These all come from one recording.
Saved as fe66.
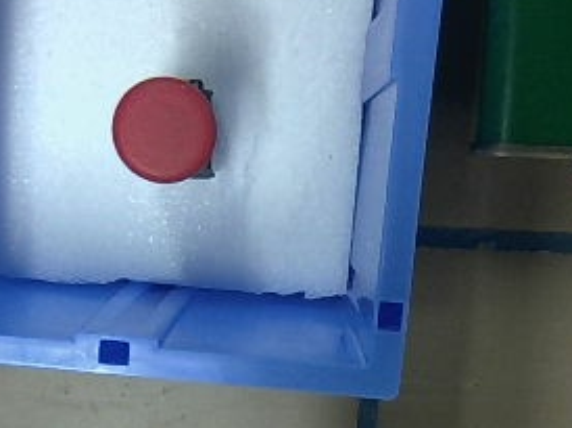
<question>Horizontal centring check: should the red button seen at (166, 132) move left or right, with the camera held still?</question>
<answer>right</answer>
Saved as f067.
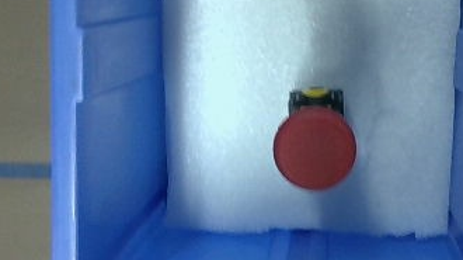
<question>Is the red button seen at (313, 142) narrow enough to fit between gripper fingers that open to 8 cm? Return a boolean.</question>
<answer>true</answer>
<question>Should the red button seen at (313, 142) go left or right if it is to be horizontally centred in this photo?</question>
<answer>left</answer>
